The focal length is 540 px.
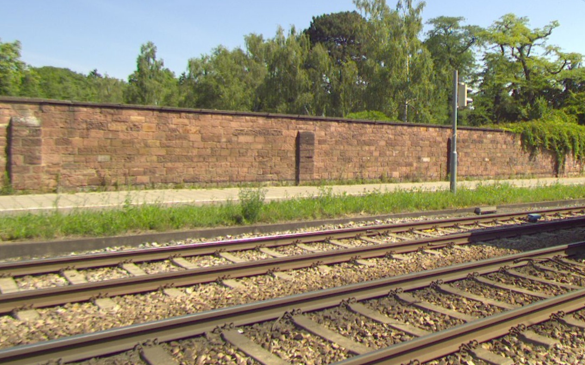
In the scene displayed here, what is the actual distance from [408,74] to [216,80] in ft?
104

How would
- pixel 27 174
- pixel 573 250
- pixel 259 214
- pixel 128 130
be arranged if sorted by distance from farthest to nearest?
pixel 128 130, pixel 27 174, pixel 259 214, pixel 573 250

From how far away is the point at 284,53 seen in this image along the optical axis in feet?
161

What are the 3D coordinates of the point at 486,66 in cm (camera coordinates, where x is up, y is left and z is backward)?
(1187, -2057, -5486)

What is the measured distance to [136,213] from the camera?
342 inches

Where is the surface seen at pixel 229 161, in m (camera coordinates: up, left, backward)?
(0.58, 1.71, -15.41)

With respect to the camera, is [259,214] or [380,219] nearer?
[259,214]

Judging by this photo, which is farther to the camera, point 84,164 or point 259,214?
point 84,164

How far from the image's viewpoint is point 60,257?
22.5 ft

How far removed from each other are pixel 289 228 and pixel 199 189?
537 cm

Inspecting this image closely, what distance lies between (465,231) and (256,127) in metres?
7.68

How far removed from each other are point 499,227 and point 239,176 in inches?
303

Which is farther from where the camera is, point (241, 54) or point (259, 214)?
point (241, 54)

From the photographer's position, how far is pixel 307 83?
48.6 meters

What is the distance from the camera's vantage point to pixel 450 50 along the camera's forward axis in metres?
71.7

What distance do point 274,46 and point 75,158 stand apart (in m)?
38.2

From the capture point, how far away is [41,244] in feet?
24.7

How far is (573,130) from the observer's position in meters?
7.84

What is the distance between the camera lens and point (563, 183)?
25.5ft

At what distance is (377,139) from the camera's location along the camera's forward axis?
18301 millimetres

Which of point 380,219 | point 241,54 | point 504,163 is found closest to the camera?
point 380,219

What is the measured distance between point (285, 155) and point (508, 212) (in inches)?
276

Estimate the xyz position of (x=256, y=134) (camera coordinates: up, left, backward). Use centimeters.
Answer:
(135, 99, -1580)
